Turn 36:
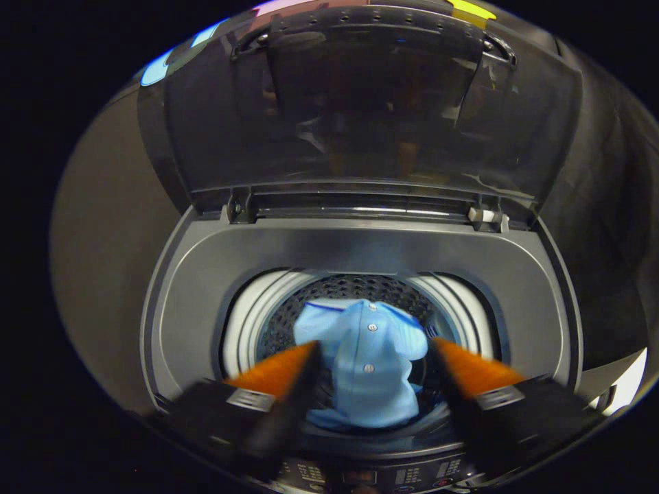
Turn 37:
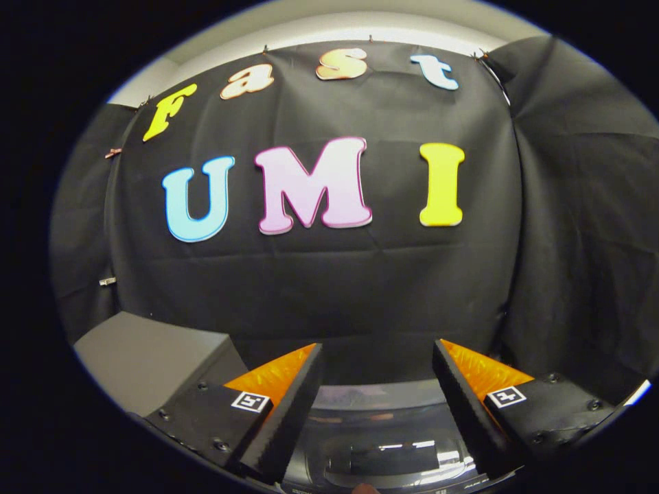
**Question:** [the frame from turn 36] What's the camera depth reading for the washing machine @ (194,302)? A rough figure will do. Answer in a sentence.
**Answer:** I'd estimate 197 millimeters.

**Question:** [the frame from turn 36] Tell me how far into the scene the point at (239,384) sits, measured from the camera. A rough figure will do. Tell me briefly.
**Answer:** Maybe 82 millimeters.

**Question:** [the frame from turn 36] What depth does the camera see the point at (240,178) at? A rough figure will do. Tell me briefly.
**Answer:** Somewhere near 202 millimeters.

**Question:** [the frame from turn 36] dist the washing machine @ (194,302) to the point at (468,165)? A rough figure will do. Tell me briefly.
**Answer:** About 303 millimeters apart.

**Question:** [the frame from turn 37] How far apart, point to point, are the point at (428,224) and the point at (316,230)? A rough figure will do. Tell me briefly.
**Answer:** ~340 millimeters

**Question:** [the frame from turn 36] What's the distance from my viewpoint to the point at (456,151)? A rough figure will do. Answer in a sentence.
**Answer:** It's 151 millimeters away.

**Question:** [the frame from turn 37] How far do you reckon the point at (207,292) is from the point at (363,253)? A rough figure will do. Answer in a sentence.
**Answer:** The distance is about 590 millimeters.

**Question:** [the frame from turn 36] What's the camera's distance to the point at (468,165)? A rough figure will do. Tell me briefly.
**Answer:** Estimated at 157 millimeters.

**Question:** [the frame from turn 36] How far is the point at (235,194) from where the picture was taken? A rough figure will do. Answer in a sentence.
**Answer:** The camera is 214 millimeters from the point at (235,194).

